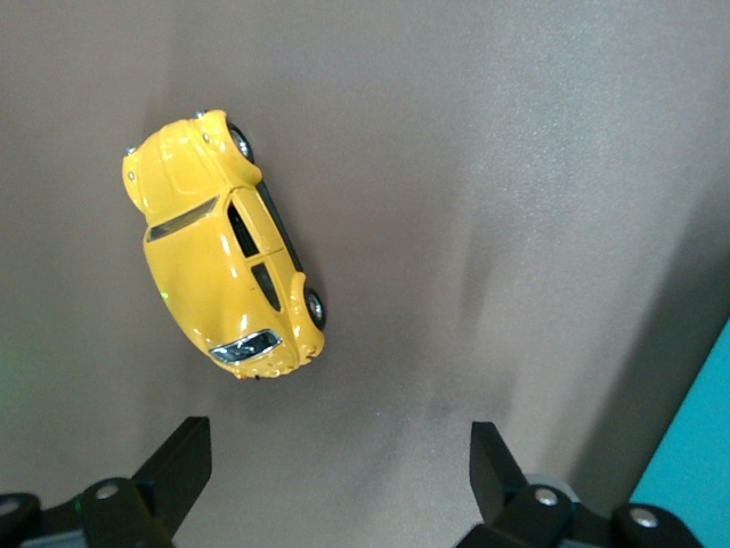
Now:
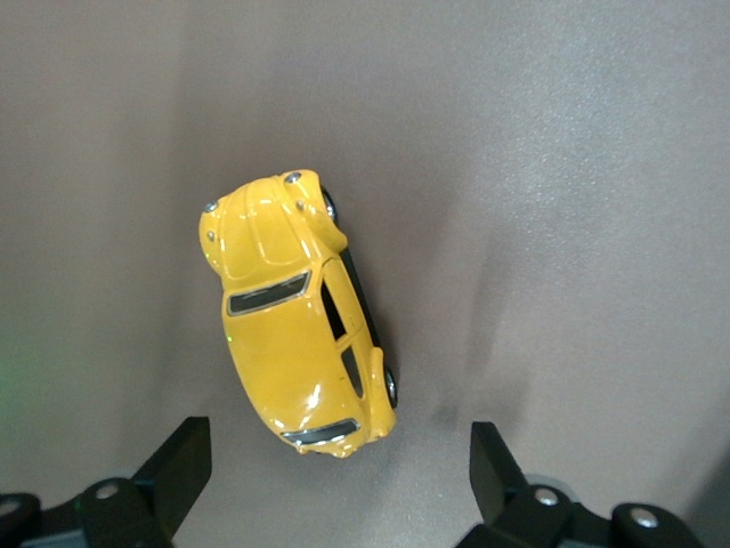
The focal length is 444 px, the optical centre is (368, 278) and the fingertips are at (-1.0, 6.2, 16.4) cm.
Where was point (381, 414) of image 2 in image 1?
[306, 333]
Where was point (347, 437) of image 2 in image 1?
[273, 351]
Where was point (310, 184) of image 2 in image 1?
[216, 119]
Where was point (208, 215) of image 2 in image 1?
[128, 158]
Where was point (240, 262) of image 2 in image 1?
[157, 195]
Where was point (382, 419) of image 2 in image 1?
[308, 338]
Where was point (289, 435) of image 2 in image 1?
[217, 352]
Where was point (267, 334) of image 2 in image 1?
[181, 254]
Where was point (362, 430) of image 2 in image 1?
[285, 345]
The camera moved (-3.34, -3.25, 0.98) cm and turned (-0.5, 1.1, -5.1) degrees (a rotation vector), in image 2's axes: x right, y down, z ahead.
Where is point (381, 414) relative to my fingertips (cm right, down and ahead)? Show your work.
Same point in image 1: (306, 333)
Lens distortion: small
With the camera's turn undone = (306, 333) rotated by (0.5, -1.1, 5.1) degrees = (293, 323)
Shift in y = 323 - 414 = -91 px
Pixels from centre = 323 - 278 = 45 px
Depth = (focal length × move down - pixels from centre × move ahead) / shift = (444 × (-3.25) - 45 × 0.98) / (-91) = (-1443 - 44.1) / (-91) = -1487.1 / (-91) = 16.3 cm
Right of the camera = (x - centre x) × depth / focal length = (381 - 368) × 16.3 / 444 = 0.5 cm
Down from the camera = (y - centre y) × depth / focal length = (414 - 278) × 16.3 / 444 = 5.0 cm
From the fingertips = (right, down, depth) - fingertips = (0.5, 5.0, 16.3) - (-1.0, 6.2, 16.4) = (1.5, -1.2, -0.1) cm
Between the fingers? maybe
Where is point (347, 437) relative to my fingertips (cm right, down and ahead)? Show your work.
Same point in image 1: (273, 351)
Lens distortion: small
With the camera's turn undone = (273, 351) rotated by (0.5, -1.1, 5.1) degrees = (258, 338)
Shift in y = 338 - 437 = -99 px
Pixels from centre = 338 - 278 = 60 px
Depth = (focal length × move down - pixels from centre × move ahead) / shift = (444 × (-3.25) - 60 × 0.98) / (-99) = (-1443 - 58.8) / (-99) = -1501.8 / (-99) = 15.2 cm
Right of the camera = (x - centre x) × depth / focal length = (347 - 368) × 15.2 / 444 = -0.7 cm
Down from the camera = (y - centre y) × depth / focal length = (437 - 278) × 15.2 / 444 = 5.4 cm
From the fingertips = (right, down, depth) - fingertips = (-0.7, 5.4, 15.2) - (-1.0, 6.2, 16.4) = (0.3, -0.8, -1.2) cm
Between the fingers? yes
